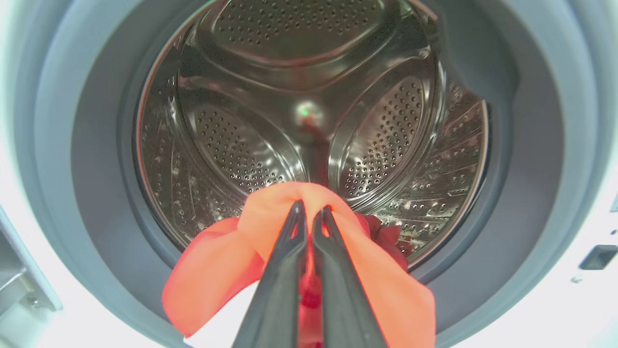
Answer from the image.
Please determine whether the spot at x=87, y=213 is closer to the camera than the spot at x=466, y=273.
Yes.
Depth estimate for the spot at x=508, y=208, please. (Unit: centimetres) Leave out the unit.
16.2
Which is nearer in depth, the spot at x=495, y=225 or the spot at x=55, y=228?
spot at x=55, y=228
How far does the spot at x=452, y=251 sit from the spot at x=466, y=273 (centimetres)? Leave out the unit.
2.4
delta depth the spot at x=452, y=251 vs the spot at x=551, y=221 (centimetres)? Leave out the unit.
7.1
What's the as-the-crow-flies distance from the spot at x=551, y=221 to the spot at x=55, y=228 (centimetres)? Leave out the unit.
30.3
